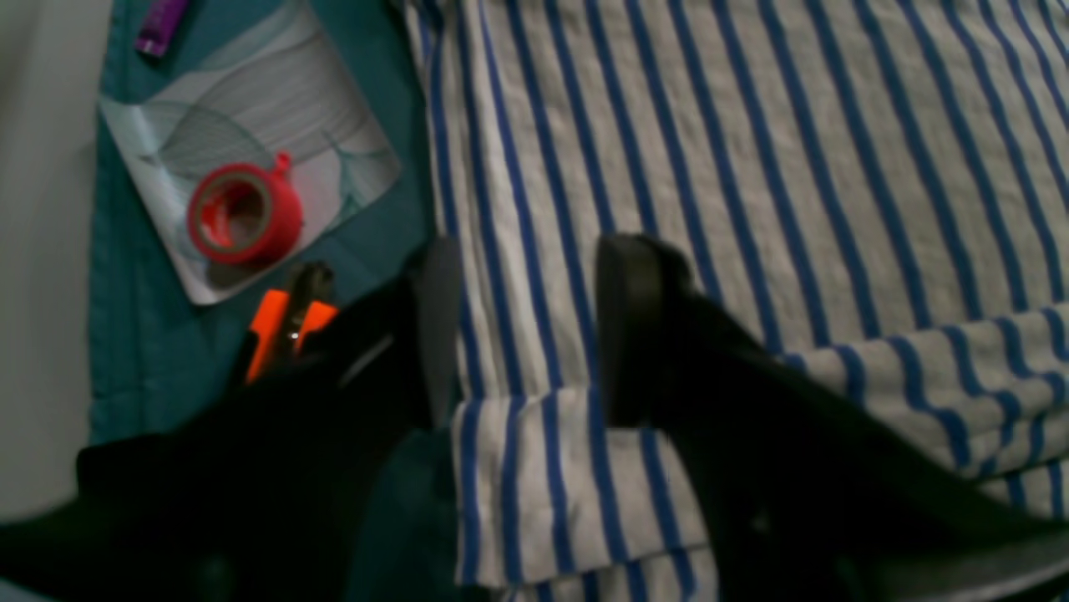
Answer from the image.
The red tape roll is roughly 5 cm across.
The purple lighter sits 24 cm from the camera.
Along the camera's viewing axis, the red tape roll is 22 cm out.
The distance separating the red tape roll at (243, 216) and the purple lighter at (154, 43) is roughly 11 cm.
